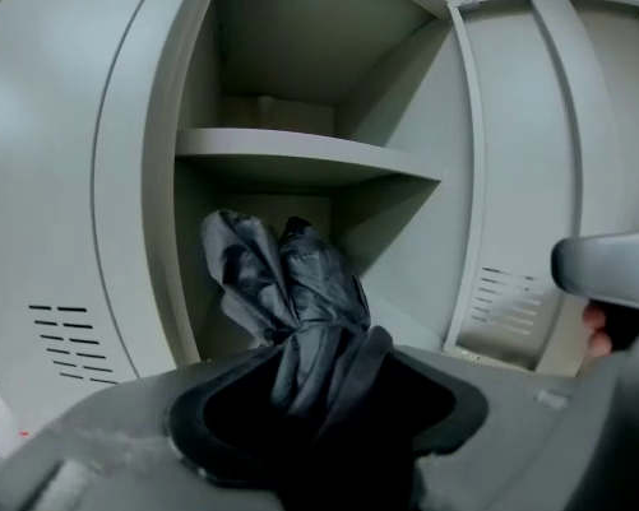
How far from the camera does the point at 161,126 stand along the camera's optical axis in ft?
0.234

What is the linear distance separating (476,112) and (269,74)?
14.94 inches

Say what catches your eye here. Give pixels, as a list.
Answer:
- black folded umbrella (292, 288)

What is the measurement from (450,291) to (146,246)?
0.273 metres

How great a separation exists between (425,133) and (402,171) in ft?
0.293

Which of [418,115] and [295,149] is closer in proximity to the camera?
[295,149]

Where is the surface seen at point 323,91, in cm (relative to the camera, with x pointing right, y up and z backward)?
(0.8, 37.2, -35.2)

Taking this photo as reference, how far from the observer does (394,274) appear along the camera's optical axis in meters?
0.296

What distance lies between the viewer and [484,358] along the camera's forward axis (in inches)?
5.92

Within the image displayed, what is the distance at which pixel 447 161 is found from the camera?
18.7 centimetres

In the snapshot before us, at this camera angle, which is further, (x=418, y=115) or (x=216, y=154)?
(x=418, y=115)

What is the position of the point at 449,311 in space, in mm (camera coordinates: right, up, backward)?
(154, -68, -200)

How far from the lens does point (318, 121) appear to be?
426mm

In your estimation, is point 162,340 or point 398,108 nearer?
point 162,340

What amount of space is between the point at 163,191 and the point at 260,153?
0.085 meters

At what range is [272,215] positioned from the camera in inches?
18.75

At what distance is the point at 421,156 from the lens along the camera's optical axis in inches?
8.72

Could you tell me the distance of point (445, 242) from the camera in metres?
0.204
